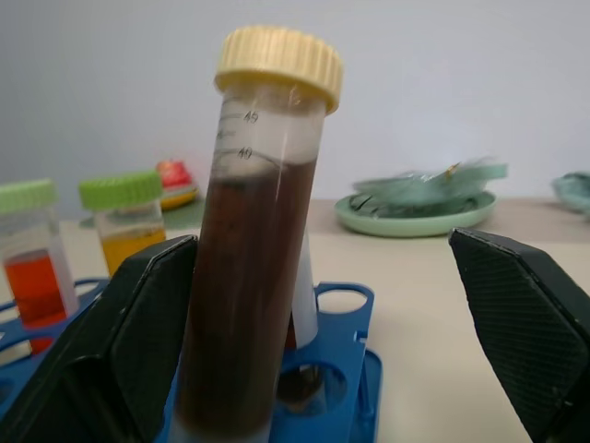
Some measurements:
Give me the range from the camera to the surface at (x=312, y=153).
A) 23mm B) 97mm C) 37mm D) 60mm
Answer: B) 97mm
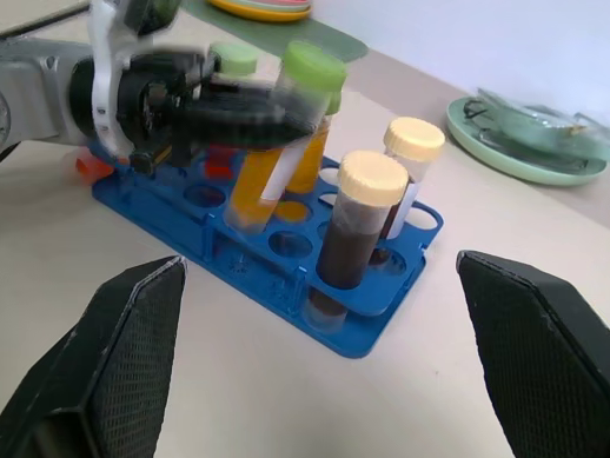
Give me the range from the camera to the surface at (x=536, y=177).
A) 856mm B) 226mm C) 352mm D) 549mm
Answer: D) 549mm
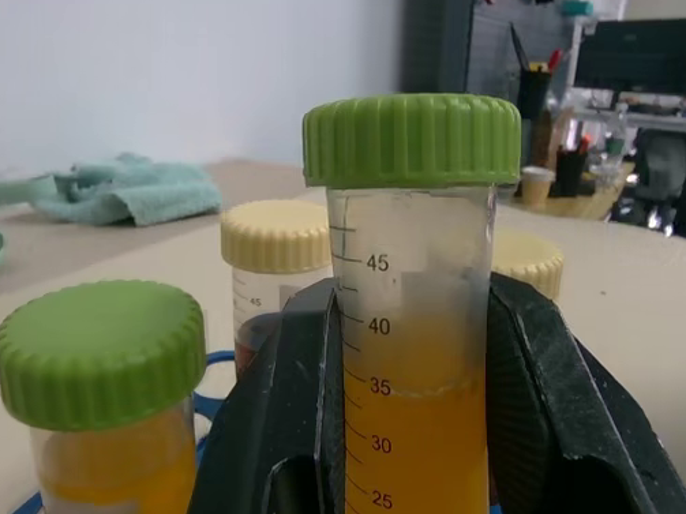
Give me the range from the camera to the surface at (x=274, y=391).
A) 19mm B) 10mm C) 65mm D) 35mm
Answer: C) 65mm
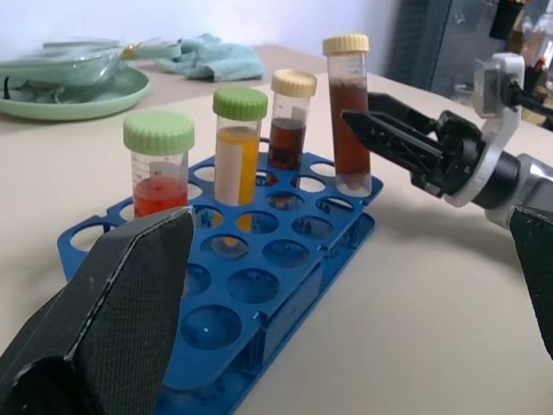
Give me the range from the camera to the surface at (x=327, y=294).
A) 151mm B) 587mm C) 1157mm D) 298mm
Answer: D) 298mm
